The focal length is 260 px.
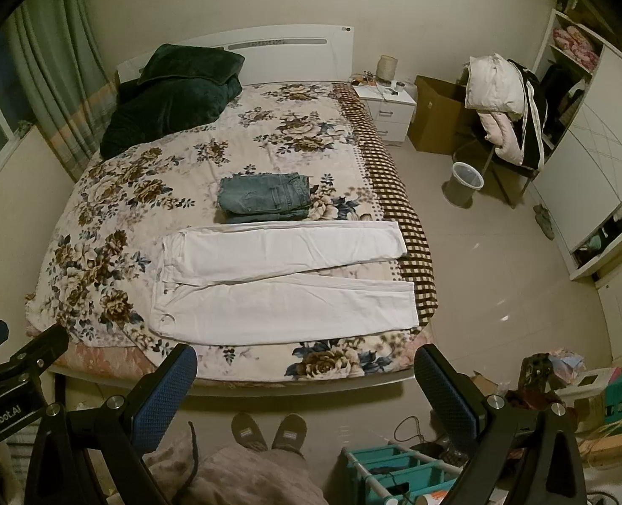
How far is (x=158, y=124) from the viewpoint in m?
1.187

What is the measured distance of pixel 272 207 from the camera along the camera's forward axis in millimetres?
858

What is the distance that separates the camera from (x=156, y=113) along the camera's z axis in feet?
3.813

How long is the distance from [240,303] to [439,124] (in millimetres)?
2000

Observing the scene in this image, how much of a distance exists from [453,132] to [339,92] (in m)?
1.032

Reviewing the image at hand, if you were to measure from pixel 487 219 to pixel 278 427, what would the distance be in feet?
6.513

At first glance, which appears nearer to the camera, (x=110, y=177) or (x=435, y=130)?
(x=110, y=177)

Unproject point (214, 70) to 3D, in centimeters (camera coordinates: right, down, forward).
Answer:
(-60.1, -118.1, 128.0)

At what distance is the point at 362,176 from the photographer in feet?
3.446

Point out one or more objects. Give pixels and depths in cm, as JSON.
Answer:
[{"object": "nightstand", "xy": [387, 107], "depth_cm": 166.6}, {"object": "teal rack", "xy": [396, 478], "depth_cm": 53.0}]

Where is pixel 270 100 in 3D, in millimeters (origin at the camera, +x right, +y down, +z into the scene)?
(-246, -968, 1437)

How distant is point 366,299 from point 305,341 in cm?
22.6

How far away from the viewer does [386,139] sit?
6.342 ft

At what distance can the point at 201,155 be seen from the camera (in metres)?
1.128

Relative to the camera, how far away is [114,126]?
1136 millimetres

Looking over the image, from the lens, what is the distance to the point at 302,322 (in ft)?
2.469

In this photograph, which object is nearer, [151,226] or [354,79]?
[151,226]

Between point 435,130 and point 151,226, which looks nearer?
point 151,226
